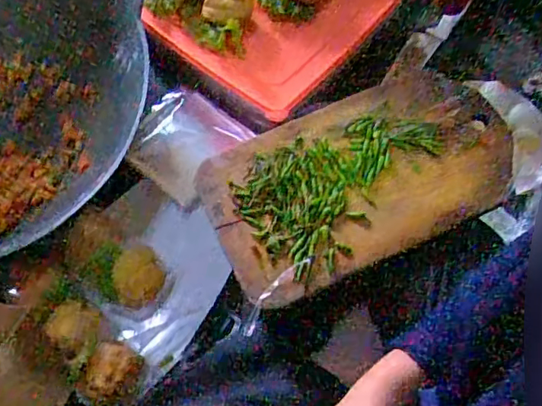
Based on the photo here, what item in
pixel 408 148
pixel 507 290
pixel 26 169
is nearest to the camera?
pixel 507 290

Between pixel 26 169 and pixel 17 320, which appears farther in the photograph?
pixel 26 169

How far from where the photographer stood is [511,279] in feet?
1.69

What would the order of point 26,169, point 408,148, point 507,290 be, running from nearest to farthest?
point 507,290 < point 408,148 < point 26,169

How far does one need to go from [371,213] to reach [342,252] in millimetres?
49

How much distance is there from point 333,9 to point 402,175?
27.7 centimetres

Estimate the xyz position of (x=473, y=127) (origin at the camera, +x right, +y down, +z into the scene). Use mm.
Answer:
(210, -78, 572)

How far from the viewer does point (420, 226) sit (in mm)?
535

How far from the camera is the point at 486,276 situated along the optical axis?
51.9cm

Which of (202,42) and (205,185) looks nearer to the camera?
(205,185)

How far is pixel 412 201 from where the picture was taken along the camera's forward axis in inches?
21.41

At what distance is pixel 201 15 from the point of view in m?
0.68

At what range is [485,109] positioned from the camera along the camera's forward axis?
0.58m

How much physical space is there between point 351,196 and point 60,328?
0.33m

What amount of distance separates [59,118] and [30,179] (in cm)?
8.7

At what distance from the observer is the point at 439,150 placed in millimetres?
564

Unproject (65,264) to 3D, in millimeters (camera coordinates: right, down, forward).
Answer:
(-223, 66, 598)

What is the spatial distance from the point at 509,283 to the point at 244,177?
270 mm

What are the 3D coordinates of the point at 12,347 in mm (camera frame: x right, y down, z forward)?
(-252, 141, 539)

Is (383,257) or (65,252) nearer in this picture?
(383,257)

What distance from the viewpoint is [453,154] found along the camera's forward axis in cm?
56.1

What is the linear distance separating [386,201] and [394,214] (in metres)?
0.02

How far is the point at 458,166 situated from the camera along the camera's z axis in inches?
21.88
